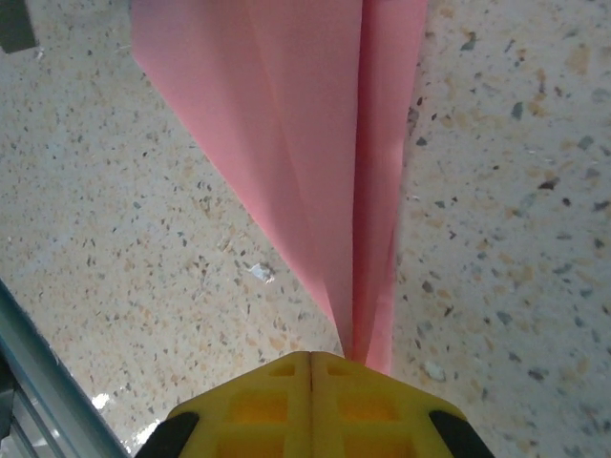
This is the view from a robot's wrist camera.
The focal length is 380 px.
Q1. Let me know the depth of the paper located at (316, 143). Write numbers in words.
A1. nine centimetres

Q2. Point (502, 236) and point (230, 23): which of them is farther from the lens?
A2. point (230, 23)

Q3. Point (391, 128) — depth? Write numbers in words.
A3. eight centimetres

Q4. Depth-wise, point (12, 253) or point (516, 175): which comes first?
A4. point (516, 175)

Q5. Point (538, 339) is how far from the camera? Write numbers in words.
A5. seven centimetres

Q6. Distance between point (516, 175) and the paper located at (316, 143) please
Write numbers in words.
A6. four centimetres

